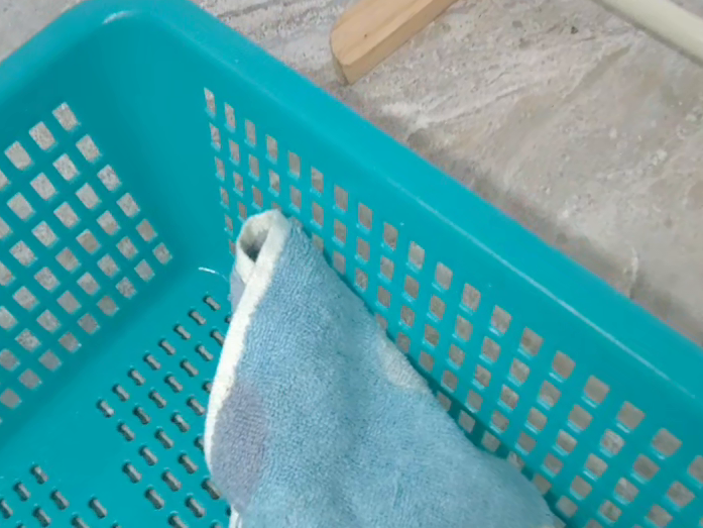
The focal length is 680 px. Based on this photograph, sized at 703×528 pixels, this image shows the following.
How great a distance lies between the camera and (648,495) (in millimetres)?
184

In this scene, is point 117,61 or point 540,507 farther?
point 117,61

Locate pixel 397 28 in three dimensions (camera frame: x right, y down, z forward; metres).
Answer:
(0.024, -0.109, 0.371)

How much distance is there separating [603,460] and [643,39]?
24.3 cm

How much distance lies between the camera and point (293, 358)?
21.2 cm

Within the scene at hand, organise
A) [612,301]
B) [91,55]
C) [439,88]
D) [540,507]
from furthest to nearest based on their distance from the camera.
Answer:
1. [439,88]
2. [91,55]
3. [540,507]
4. [612,301]

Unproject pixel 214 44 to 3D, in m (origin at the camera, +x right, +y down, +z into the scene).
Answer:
(-0.045, -0.065, 0.240)

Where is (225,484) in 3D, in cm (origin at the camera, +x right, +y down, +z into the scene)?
(-3.9, 6.4, 20.3)

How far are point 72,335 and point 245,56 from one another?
13.7 cm

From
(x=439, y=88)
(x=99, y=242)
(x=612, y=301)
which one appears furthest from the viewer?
(x=439, y=88)

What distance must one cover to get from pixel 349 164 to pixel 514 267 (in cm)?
6.0

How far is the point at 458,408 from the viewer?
236mm

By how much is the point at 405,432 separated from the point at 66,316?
0.159m

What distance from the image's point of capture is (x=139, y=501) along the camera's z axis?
0.879 ft

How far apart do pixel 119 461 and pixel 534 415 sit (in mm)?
173

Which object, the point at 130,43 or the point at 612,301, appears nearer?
the point at 612,301

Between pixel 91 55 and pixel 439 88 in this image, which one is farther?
pixel 439 88

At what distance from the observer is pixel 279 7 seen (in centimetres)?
40.9

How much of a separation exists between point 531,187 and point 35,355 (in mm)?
229

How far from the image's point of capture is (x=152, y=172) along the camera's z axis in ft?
0.946

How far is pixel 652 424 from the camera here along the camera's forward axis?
0.560 ft

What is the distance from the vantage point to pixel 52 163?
0.264 metres

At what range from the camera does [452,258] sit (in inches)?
7.82
